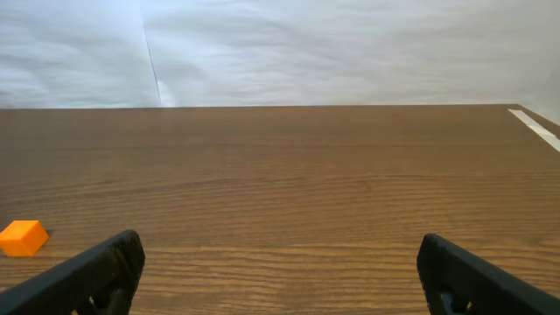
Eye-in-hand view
### What's the approach-axis offset to the orange cube near column 23, row 236 from the fingertips, in inches? A rough figure will do.
6 in

### Operator question: is the orange cube near column 23, row 236 to the gripper's left in this view? Reply YES or NO.
YES

